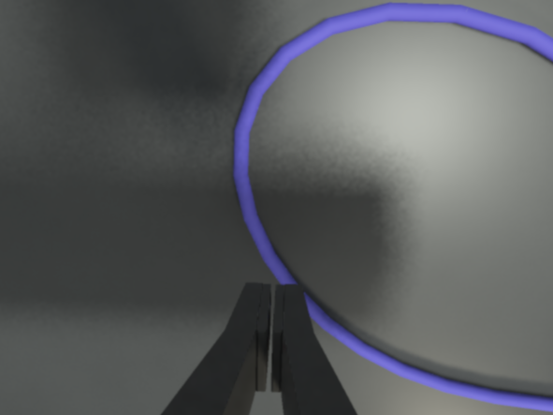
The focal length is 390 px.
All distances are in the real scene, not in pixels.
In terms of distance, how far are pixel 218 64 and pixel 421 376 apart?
4.59 inches

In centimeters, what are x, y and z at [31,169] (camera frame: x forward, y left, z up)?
(11.7, 7.3, 1.2)

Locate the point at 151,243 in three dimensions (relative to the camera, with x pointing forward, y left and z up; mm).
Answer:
(122, 39, -11)

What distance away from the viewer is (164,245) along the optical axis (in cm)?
12.2

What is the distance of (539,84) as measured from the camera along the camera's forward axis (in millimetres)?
103

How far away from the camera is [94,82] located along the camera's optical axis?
0.355 feet

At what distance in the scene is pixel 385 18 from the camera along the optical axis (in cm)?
9.7

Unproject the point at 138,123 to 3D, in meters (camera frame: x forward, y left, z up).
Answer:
(0.111, 0.040, 0.024)

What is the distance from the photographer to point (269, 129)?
11.0 centimetres

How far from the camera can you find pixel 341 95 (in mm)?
106

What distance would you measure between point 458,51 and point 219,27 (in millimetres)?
64

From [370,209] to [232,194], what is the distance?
0.136 feet

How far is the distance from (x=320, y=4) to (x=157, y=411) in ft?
0.47

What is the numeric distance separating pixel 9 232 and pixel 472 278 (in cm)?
14.7

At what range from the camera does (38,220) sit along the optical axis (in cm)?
12.2

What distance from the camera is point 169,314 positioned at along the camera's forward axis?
129 millimetres

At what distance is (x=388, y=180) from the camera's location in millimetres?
113
